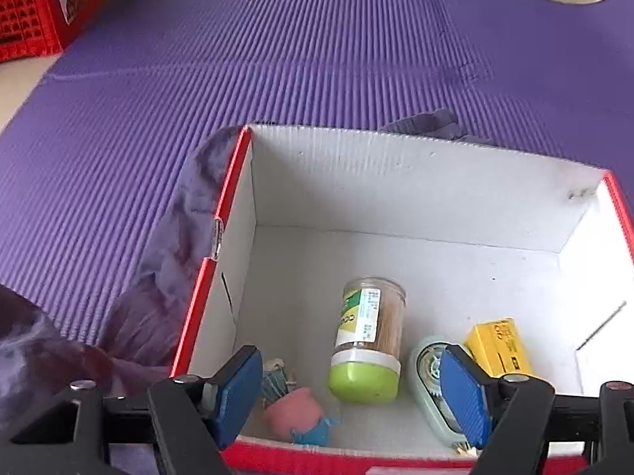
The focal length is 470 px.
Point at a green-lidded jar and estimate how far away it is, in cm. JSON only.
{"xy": [365, 367], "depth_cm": 28.5}
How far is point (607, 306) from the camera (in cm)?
31.0
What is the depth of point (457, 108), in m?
0.559
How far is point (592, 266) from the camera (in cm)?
34.0
